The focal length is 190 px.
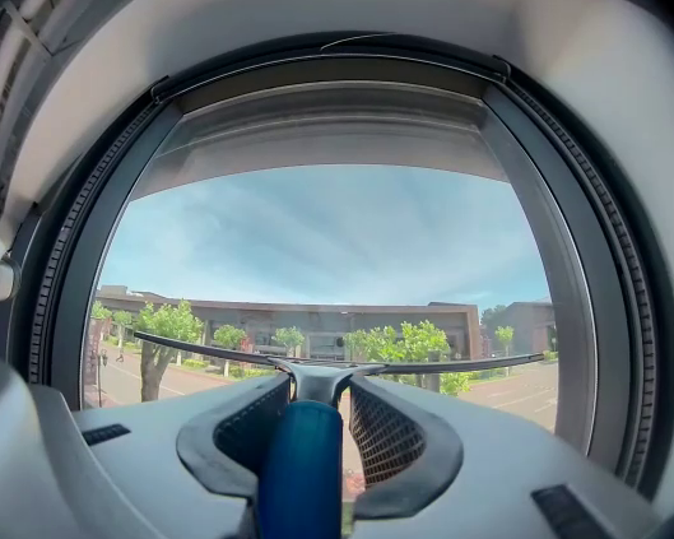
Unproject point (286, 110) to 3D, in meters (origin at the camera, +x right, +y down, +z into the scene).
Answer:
(-0.114, -0.384, 0.380)

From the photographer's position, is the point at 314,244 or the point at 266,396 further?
the point at 314,244

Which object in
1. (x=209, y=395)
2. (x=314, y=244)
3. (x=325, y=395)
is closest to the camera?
(x=209, y=395)

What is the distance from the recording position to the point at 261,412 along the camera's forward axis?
0.067 m

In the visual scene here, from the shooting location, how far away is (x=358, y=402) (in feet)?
0.277

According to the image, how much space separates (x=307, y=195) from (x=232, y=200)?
165 mm

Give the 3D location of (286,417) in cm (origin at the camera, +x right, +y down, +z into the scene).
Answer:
(-2.4, 7.3, 7.8)

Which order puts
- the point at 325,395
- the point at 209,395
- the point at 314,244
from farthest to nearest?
the point at 314,244
the point at 325,395
the point at 209,395

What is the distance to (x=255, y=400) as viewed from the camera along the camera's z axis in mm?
65

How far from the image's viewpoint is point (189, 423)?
0.040 m

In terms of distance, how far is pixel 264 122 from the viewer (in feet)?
1.269

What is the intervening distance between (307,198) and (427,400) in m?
0.354

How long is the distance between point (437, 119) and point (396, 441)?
0.567 m

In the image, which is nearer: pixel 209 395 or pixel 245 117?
pixel 209 395

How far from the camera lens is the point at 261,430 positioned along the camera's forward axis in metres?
0.066

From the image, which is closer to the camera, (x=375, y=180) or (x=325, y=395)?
(x=325, y=395)

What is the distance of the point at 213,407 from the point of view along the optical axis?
0.171 ft

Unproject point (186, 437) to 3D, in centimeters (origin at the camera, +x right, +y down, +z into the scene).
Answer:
(-4.2, 4.8, 3.4)

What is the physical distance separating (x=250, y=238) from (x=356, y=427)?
34.7 cm

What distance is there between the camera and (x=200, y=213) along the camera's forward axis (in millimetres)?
361

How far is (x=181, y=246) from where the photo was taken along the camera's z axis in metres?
0.349

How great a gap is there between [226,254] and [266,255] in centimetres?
8.9

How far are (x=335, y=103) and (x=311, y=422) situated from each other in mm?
546
